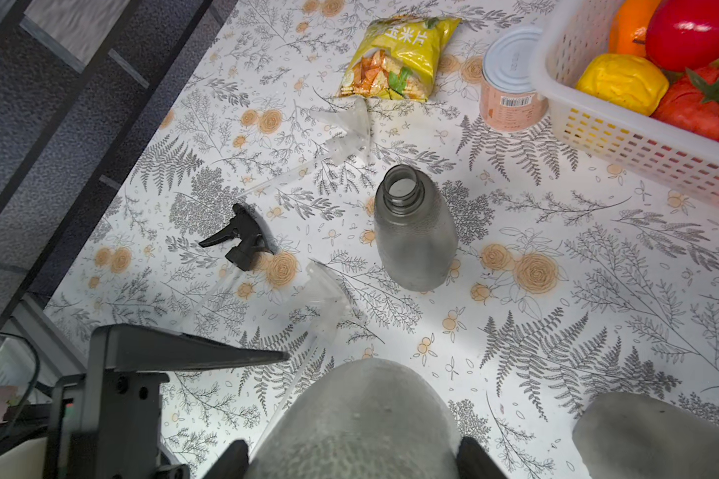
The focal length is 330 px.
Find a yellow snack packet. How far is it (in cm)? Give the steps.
Position in the image: (393, 67)
Opposite edges: (397, 98), (401, 15)
Size in the image = √((401 − 397)² + (98 − 15)²) = 83 px
Real size ≈ 10.3 cm
Distance from the camera = focal length × real size ÷ size in the image = 330 × 10.3 ÷ 83 = 41.0 cm
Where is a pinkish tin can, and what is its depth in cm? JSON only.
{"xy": [512, 102], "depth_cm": 34.4}
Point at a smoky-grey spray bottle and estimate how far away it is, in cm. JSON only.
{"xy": [416, 235], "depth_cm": 25.9}
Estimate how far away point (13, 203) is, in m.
0.496
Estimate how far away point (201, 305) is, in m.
0.448
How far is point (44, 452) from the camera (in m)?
0.142
